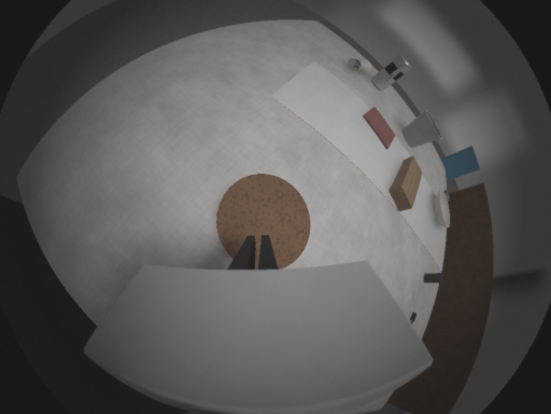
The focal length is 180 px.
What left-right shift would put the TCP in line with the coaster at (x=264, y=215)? 0.3 cm to the right
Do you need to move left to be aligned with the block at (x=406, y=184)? nope
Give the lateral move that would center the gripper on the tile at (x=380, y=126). 25.0 cm to the right
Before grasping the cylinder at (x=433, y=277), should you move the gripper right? yep
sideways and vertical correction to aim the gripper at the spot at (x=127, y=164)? 13.7 cm to the left, 6.6 cm up
